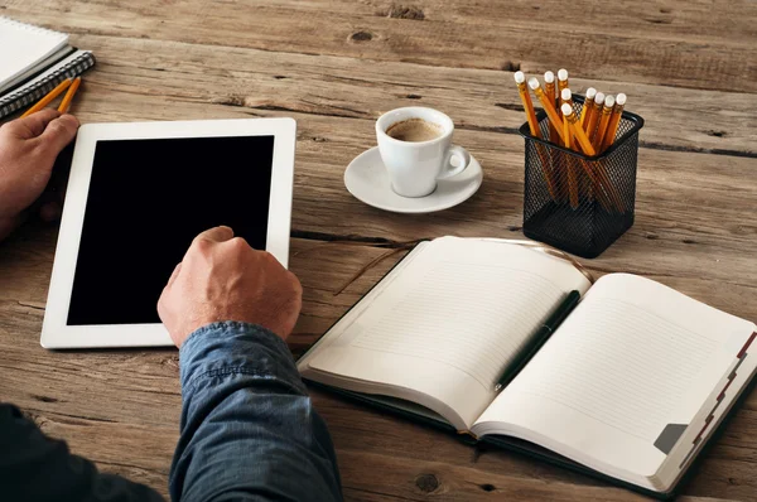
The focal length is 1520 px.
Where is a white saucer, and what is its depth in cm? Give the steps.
Position in the image: (385, 198)
Edges: (345, 180), (475, 192)
Size in pixels = √((475 - 345)² + (192 - 180)²) = 131 px
Physical size ≈ 11.6 cm
Distance from the camera = focal length × physical size / size in pixels = 1520 × 11.6 / 131 = 134.6 cm
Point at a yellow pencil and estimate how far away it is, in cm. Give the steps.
Position in the image: (535, 133)
Edges: (517, 72), (555, 201)
Size in pixels = √((555 - 517)² + (201 - 72)²) = 134 px
Physical size ≈ 10.9 cm
Distance from the camera = focal length × physical size / size in pixels = 1520 × 10.9 / 134 = 123.6 cm
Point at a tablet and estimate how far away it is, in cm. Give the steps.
Position in the image: (159, 217)
Edges: (41, 341), (290, 119)
Size in pixels = √((290 - 41)² + (341 - 119)²) = 334 px
Physical size ≈ 28.1 cm
Distance from the camera = focal length × physical size / size in pixels = 1520 × 28.1 / 334 = 127.9 cm
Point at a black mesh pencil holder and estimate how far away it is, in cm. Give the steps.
Position in the image: (580, 189)
Edges: (554, 246), (623, 111)
Size in pixels = √((623 - 554)² + (246 - 111)²) = 152 px
Physical size ≈ 12.6 cm
Distance from the camera = focal length × physical size / size in pixels = 1520 × 12.6 / 152 = 126.0 cm
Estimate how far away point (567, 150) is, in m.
1.22
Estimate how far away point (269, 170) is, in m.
1.29
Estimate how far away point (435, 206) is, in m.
1.32
